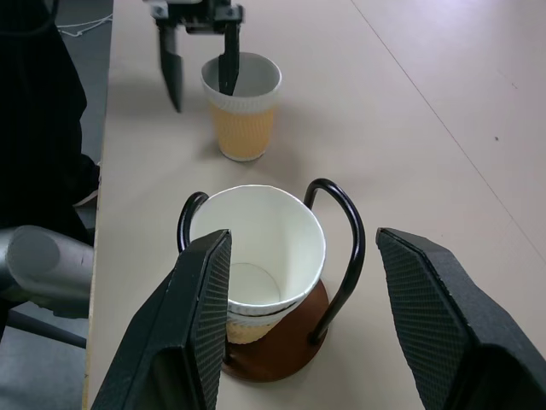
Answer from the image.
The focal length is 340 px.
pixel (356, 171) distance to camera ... 35.0 cm
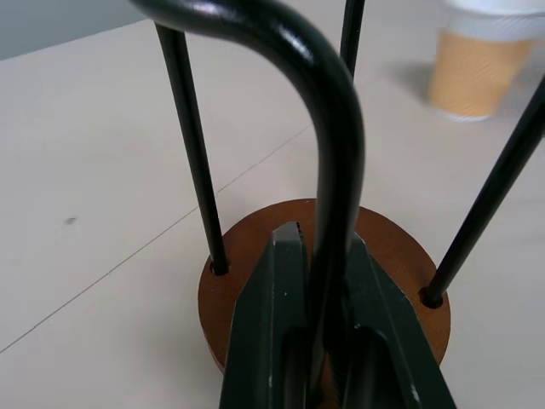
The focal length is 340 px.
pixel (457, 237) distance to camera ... 10.0 cm
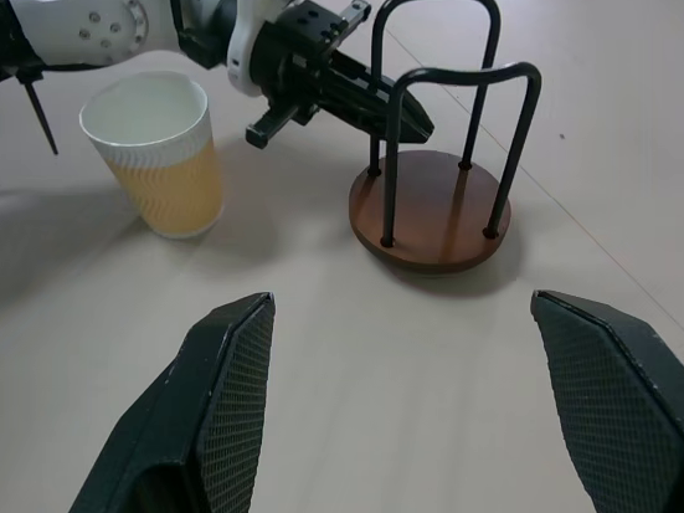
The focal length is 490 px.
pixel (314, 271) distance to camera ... 31.3 cm
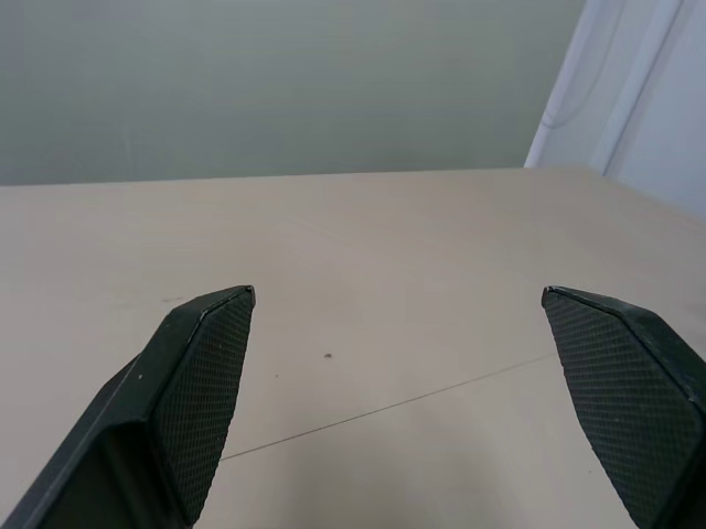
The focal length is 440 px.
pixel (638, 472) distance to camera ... 6.9 cm
